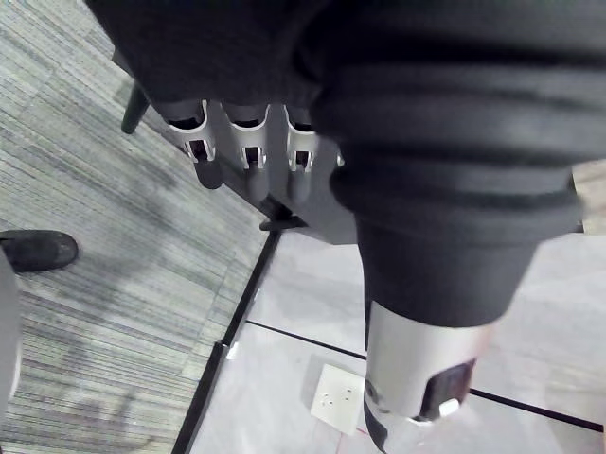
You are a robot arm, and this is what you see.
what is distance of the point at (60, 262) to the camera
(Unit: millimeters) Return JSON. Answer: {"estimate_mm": 504}
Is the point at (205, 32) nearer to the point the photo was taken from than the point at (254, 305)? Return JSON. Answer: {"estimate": true}
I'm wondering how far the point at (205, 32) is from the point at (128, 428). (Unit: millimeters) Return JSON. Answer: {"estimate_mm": 762}
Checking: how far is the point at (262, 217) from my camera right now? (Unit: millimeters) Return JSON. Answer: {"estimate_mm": 830}
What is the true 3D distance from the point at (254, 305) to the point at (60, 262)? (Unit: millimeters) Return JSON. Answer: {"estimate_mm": 402}
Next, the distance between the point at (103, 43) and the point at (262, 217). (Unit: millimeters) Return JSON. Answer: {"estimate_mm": 506}
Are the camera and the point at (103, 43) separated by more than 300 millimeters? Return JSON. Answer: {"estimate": true}
